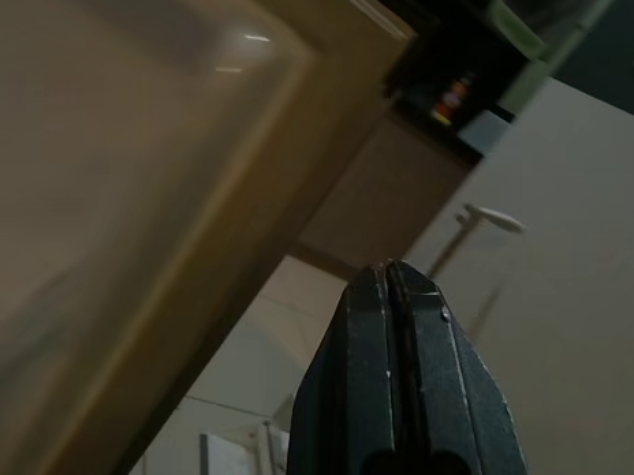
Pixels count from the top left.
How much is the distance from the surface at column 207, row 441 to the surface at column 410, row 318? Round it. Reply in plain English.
Straight line: 108 cm.

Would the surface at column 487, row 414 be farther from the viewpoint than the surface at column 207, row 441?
no

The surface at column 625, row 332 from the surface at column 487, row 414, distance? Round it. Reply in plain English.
Around 85 cm.

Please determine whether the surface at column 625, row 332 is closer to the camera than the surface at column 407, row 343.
no

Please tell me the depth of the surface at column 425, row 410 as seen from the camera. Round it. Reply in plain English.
The surface at column 425, row 410 sits about 7 cm away.

